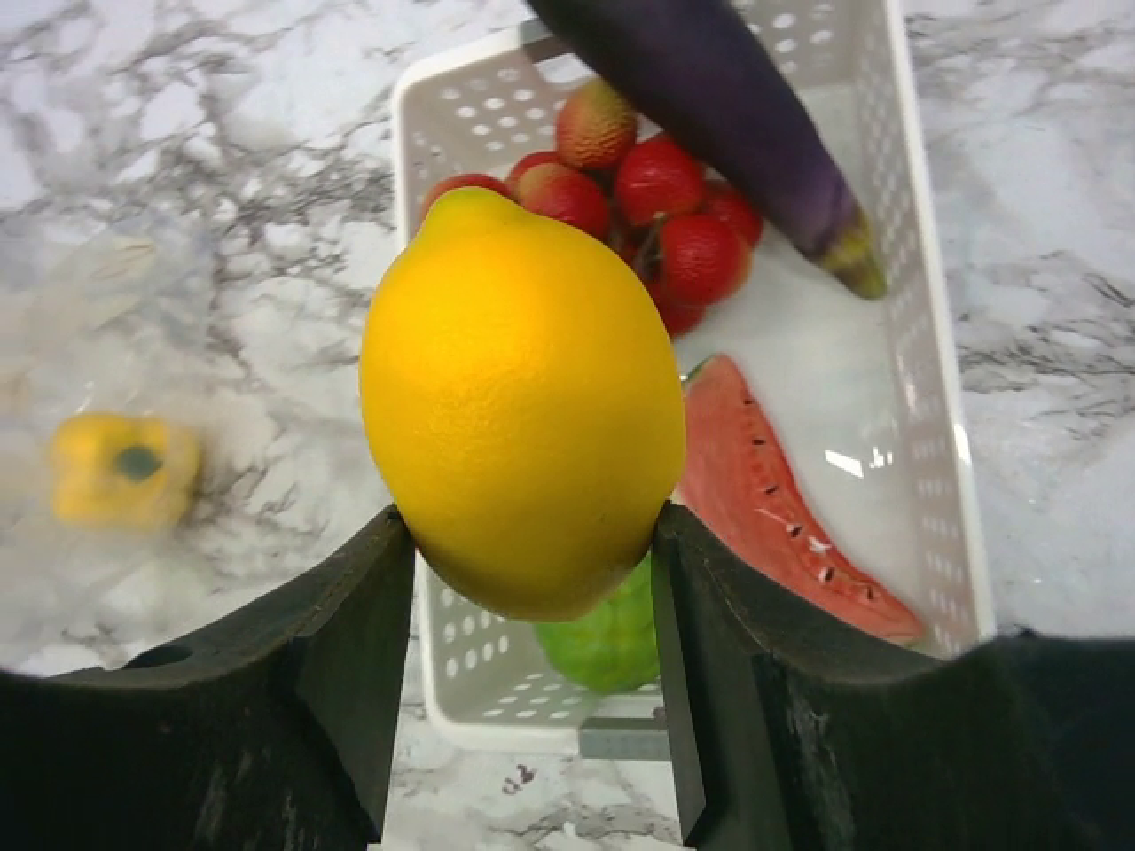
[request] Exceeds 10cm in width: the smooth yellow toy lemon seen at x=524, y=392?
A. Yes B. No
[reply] B
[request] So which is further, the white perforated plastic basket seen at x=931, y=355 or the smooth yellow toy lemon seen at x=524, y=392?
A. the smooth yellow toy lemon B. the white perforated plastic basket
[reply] B
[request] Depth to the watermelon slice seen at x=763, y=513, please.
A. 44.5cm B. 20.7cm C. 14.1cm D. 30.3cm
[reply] D
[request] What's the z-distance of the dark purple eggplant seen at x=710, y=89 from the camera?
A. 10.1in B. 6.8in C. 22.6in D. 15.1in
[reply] A
